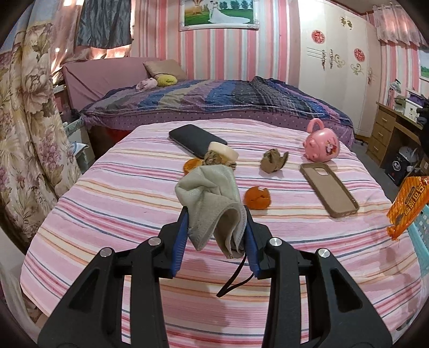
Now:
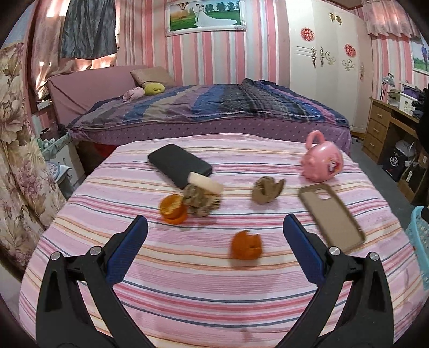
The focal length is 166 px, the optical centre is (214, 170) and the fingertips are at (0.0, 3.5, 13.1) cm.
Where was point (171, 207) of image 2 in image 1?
[194, 167]
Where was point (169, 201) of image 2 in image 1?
[192, 163]
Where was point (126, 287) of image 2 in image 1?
[152, 231]
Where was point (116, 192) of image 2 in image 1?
[140, 159]
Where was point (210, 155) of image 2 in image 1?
[226, 135]
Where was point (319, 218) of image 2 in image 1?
[318, 187]
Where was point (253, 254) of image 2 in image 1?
[263, 202]
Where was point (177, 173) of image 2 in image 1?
[197, 146]
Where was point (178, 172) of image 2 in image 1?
[197, 145]
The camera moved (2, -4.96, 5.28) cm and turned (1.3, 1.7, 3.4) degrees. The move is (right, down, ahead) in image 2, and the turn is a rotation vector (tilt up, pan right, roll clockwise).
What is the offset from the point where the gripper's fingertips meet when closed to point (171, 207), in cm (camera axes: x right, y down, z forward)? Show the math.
Same point in image 1: (194, 167)
Lens distortion: small
With the camera's turn undone = (194, 167) rotated by (-1.3, -1.7, -3.4) degrees = (189, 172)
Parallax in y = 172 - 207 = -35 px
Pixels from centre = 172 - 170 = 2 px
Depth = (focal length * move down - pixels from centre * move ahead) / parallax = (166 * (-4.96) - 2 * 5.28) / (-35) = (-823.36 - 10.56) / (-35) = -833.92 / (-35) = 23.8 cm
Right of the camera ~ -6.4 cm
Down from the camera ~ 5.6 cm
Offset = (right, down, depth) - fingertips = (-6.4, 5.6, 23.8) - (0.0, 3.5, 13.1) = (-6.4, 2.1, 10.7) cm
Between the fingers? no
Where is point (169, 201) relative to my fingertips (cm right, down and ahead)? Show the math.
Same point in image 1: (192, 163)
Lens distortion: small
With the camera's turn undone = (192, 163) rotated by (-1.3, -1.7, -3.4) degrees = (187, 168)
Parallax in y = 168 - 201 = -33 px
Pixels from centre = 168 - 170 = -2 px
Depth = (focal length * move down - pixels from centre * move ahead) / parallax = (166 * (-4.96) - (-2) * 5.28) / (-33) = (-823.36 - (-10.56)) / (-33) = -812.8 / (-33) = 24.6 cm
Right of the camera ~ -7.0 cm
Down from the camera ~ 4.8 cm
Offset = (right, down, depth) - fingertips = (-7.0, 4.8, 24.6) - (0.0, 3.5, 13.1) = (-7.0, 1.3, 11.5) cm
Between the fingers? no
